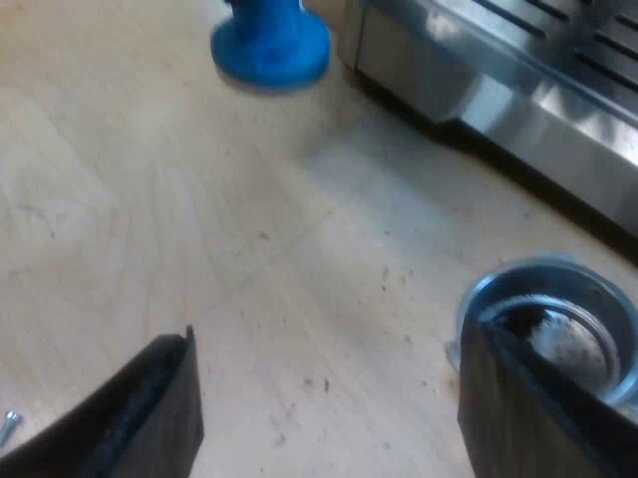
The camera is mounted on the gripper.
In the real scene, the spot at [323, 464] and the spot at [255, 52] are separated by 0.16 m, point to point.
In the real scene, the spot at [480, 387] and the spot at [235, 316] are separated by 0.16 m, point to point.
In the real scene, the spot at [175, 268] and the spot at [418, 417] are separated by 0.12 m, point to point.
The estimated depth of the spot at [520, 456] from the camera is 0.09 m.
